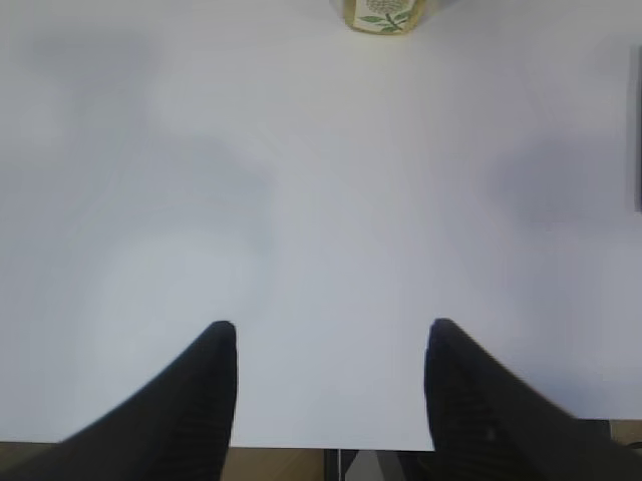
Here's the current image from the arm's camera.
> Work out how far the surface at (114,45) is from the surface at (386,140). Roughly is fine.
9 in
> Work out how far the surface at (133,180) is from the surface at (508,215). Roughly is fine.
11 in
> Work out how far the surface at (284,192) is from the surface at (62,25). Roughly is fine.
9 in
